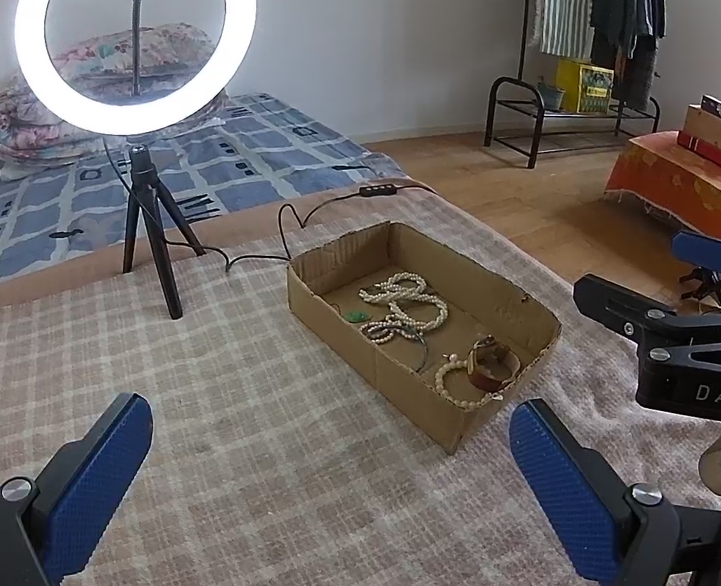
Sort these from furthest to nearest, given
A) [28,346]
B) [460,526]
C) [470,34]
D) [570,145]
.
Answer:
[570,145]
[470,34]
[28,346]
[460,526]

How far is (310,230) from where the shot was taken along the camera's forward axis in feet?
2.101

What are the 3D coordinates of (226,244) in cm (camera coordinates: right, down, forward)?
(-19.3, -7.0, 60.3)

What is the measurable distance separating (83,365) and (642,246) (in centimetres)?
164.8

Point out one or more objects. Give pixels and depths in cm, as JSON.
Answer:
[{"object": "pink checked blanket", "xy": [255, 501], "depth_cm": 30.6}, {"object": "shallow cardboard box", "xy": [533, 316], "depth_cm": 43.0}, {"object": "tripod", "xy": [136, 37], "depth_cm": 34.0}]

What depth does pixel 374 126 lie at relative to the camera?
6.418 ft

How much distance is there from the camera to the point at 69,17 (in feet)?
3.334

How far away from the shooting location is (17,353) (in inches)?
15.52

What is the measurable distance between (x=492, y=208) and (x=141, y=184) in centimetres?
128.1

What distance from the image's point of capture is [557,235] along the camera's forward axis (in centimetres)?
135.5

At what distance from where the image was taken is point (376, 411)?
0.384 meters

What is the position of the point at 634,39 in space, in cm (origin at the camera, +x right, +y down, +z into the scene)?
(145.2, -127.2, 161.9)

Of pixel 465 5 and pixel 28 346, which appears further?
pixel 465 5

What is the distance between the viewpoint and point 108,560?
0.243m

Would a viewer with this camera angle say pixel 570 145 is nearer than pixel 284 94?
No

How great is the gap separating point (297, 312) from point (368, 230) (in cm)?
13.3

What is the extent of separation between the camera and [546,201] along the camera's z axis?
1.574 metres

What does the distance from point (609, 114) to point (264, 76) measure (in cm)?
193.2
